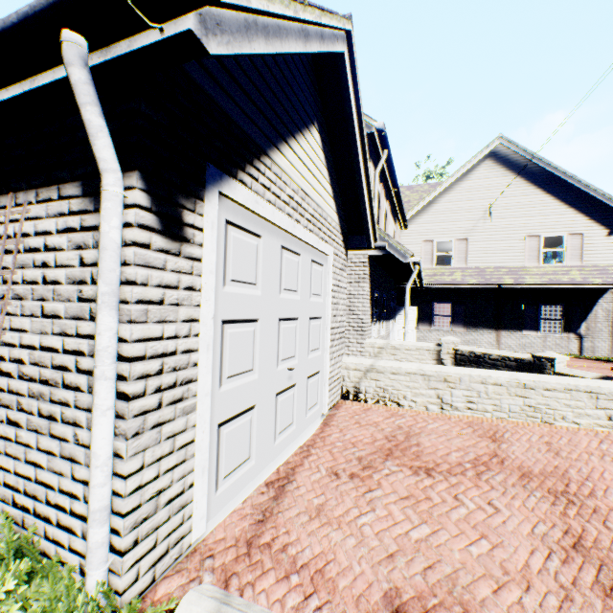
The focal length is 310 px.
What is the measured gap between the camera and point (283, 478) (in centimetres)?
379

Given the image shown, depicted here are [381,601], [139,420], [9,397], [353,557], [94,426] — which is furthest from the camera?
[353,557]

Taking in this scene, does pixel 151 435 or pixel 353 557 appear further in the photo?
pixel 353 557

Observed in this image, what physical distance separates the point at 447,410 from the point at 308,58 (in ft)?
20.3

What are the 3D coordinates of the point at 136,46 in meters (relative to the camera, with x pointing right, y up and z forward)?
(-0.92, 1.41, 1.67)

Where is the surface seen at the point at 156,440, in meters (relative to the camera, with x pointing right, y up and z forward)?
(-1.00, -0.89, 2.05)

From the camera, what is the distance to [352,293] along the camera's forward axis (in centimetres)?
897

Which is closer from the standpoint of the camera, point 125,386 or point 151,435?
point 125,386

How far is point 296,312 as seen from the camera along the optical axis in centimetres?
430

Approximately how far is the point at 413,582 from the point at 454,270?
16.5 m

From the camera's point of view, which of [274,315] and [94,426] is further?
[274,315]

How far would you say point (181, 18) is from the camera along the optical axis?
1.55 meters

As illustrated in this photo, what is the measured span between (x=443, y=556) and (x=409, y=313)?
46.8 ft

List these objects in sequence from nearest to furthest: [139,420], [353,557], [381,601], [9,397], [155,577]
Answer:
[139,420] → [155,577] → [9,397] → [381,601] → [353,557]

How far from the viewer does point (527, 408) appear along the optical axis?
5258 mm

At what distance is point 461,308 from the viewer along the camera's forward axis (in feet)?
55.4

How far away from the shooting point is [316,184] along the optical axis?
475 cm

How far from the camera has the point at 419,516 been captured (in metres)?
3.36

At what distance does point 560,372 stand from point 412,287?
11.2 m

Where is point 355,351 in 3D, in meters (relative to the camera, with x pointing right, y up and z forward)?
(1.43, -1.29, 8.91)

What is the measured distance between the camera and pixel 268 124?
3320 millimetres

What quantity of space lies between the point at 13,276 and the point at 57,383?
935 mm

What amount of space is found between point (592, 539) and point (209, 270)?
4420mm
